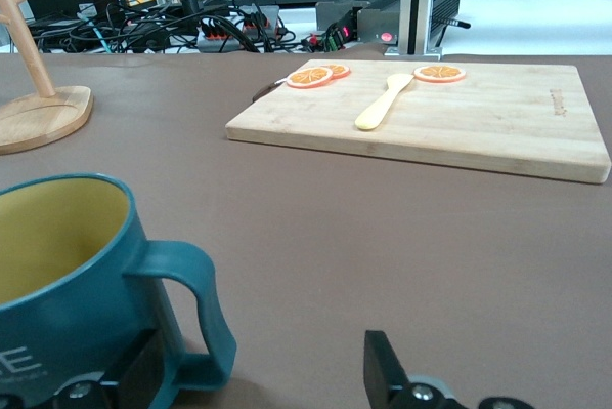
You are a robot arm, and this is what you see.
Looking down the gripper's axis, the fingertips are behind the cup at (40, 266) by 0.027 m.
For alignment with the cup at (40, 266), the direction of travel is left.
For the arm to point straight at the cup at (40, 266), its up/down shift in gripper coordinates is 0.032 m up.
